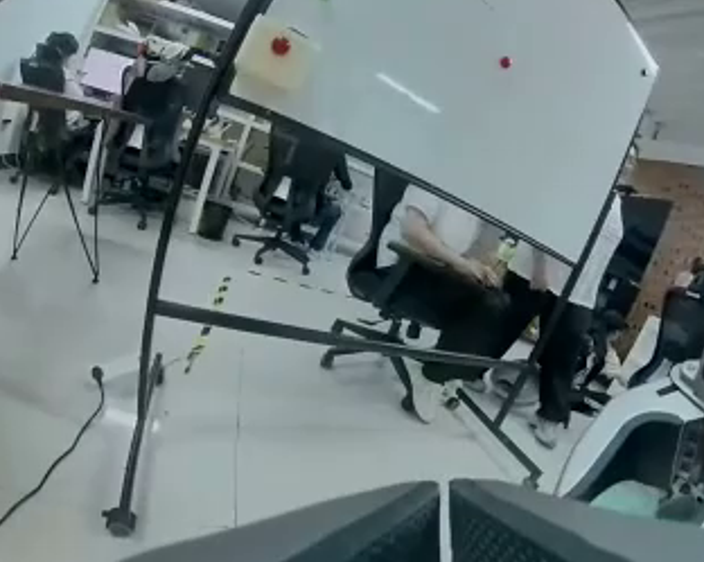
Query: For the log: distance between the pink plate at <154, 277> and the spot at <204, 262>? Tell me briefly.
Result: I can't spot any pink plate.
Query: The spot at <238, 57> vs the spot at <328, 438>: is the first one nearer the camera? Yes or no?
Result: Yes
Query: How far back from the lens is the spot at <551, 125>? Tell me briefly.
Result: Somewhere near 86.6 centimetres.
